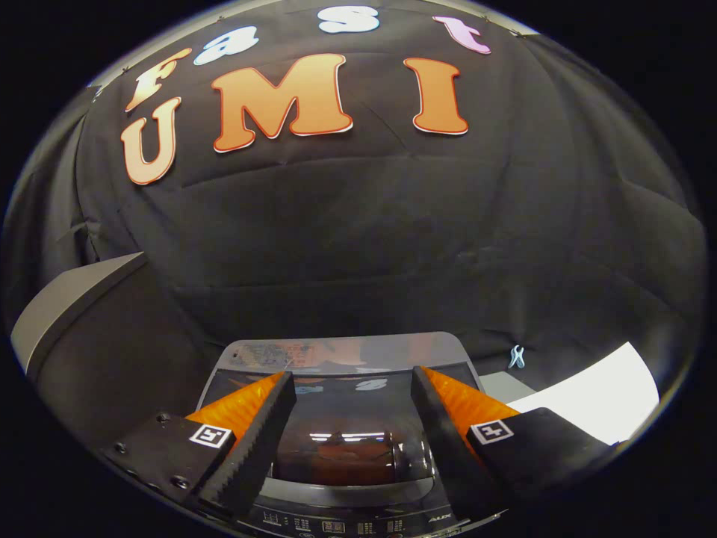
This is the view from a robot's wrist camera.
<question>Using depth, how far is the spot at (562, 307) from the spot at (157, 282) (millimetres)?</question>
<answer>1785</answer>
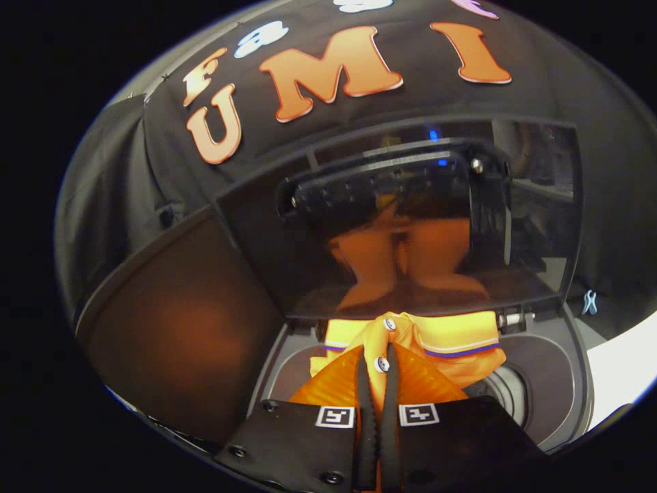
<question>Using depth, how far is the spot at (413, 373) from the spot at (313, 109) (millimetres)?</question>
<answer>667</answer>
